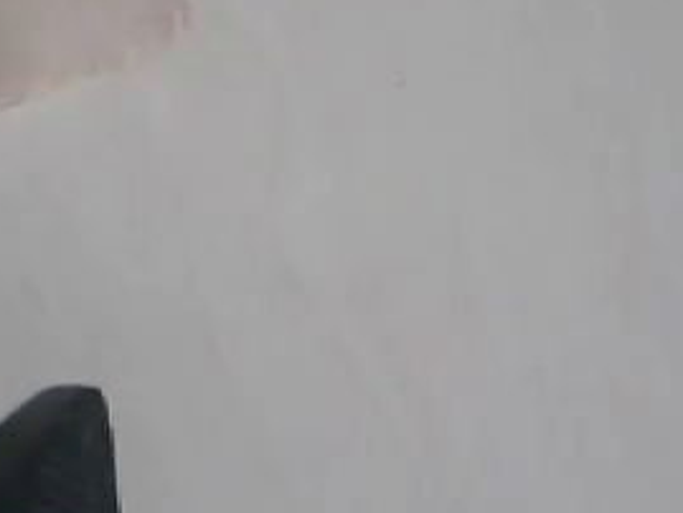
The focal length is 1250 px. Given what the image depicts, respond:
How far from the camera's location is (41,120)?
7.76 inches

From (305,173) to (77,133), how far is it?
0.038 meters

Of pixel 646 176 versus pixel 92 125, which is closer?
pixel 92 125

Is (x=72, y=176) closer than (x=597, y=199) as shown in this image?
Yes

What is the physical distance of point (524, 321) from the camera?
0.753ft

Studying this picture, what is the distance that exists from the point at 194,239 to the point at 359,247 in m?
0.029

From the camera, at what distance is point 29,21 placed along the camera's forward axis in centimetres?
15.7

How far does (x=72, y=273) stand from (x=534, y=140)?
85 millimetres

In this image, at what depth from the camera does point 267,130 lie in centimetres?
21.0

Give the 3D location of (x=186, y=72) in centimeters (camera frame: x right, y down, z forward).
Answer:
(-2.5, -3.0, 20.4)

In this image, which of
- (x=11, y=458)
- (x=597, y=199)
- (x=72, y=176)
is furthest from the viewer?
(x=597, y=199)

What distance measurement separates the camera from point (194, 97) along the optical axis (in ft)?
0.673

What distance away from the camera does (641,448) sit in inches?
9.44

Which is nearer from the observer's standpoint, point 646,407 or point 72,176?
point 72,176

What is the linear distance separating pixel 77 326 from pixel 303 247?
1.51 inches

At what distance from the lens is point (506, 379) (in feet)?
0.751

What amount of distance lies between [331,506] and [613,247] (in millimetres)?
71

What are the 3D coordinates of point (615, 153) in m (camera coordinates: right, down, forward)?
(0.052, -0.019, 0.235)

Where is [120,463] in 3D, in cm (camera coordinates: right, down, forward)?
(-3.4, 3.2, 20.5)

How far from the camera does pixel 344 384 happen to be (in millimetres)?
217

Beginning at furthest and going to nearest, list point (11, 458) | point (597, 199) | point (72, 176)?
1. point (597, 199)
2. point (72, 176)
3. point (11, 458)

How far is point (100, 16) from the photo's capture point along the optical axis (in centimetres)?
16.0

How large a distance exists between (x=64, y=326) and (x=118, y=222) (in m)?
0.018
